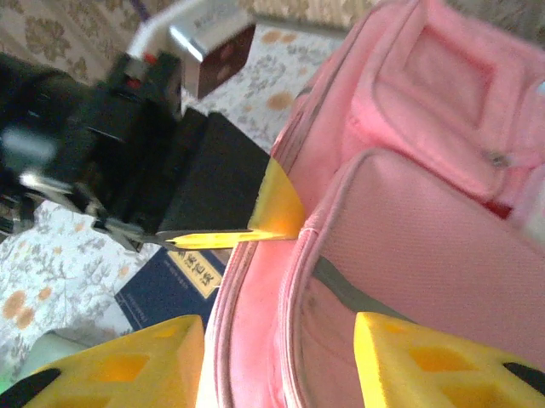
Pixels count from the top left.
Camera distance of the surface at (413,355) in cm? Roughly is fine.
7 cm
Distance of the surface at (89,35) from the lens in cm? Roughly is fine.
60 cm
How far is the surface at (299,263) from the surface at (89,35) in cm? Roughly is fine.
66 cm
Work out how far the surface at (206,176) is from the camera's viewpoint. Give it in cm. Roughly is fine.
14 cm
